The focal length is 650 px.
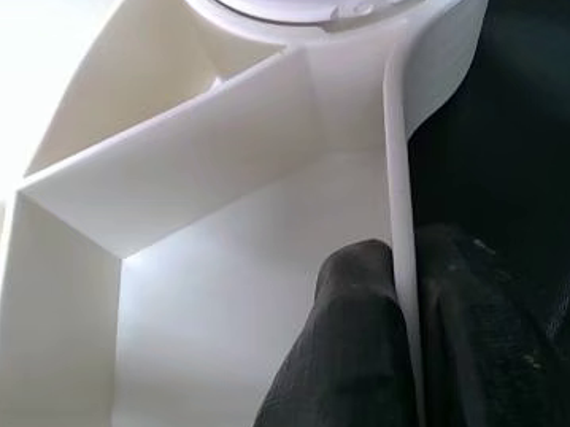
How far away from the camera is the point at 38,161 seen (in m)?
0.130

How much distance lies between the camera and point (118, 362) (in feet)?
0.442

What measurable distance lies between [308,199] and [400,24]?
0.044 meters

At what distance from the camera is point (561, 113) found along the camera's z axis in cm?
12.8

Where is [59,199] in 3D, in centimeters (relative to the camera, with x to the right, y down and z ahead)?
(-4.1, -0.3, 12.2)

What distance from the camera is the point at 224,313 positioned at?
132mm

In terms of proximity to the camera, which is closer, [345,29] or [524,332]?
[524,332]

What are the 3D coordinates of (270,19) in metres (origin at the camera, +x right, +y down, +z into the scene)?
(-0.002, -0.031, 0.105)

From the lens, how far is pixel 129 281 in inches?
5.57

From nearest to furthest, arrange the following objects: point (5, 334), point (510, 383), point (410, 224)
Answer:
point (510, 383)
point (410, 224)
point (5, 334)

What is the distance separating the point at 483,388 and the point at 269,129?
2.93 inches

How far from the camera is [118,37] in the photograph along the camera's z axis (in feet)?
0.461

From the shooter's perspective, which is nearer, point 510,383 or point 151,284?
point 510,383

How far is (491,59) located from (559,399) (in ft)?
0.316

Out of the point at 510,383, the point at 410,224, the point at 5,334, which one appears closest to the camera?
the point at 510,383

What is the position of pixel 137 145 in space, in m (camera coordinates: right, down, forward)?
(-0.026, -0.012, 0.117)

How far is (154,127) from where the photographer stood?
11.5 cm

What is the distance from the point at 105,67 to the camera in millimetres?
141

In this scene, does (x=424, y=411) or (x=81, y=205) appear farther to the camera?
(x=81, y=205)

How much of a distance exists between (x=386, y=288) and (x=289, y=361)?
0.045 ft

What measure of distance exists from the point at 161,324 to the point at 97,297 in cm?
1.4

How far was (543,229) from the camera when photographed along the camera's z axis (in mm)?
119

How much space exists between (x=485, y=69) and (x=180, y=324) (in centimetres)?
8.4
